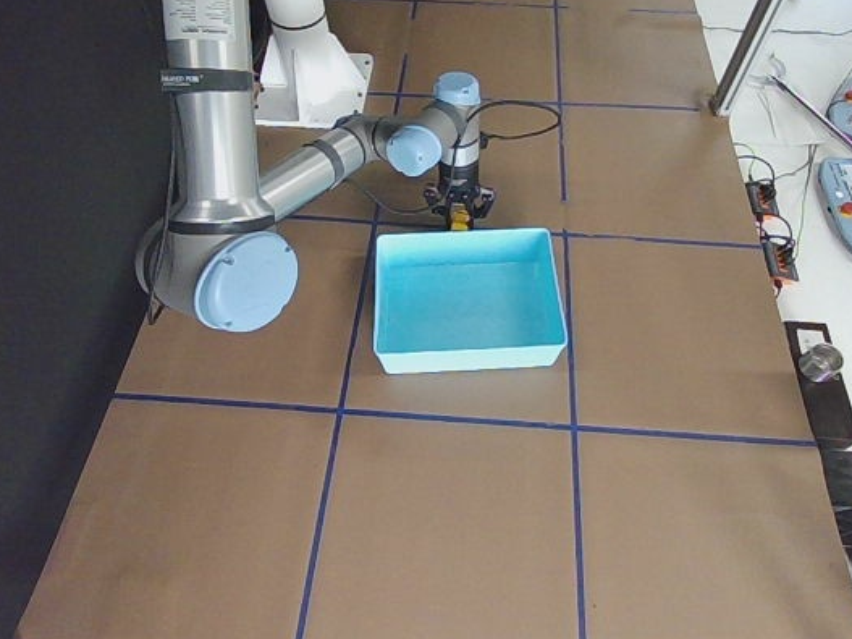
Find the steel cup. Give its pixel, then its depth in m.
(820, 363), 1.086 m
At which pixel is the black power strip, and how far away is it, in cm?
(778, 253), 128.5 cm
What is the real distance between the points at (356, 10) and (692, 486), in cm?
144.1
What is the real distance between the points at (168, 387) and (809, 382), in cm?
114.4
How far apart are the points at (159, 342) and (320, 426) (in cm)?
35.2
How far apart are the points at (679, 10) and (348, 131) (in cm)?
119.1
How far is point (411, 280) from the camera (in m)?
1.165
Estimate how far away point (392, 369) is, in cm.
105.2
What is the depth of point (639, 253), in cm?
121.5
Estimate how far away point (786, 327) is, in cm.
114.1
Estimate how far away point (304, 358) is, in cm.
107.8
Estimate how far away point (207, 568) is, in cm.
88.9
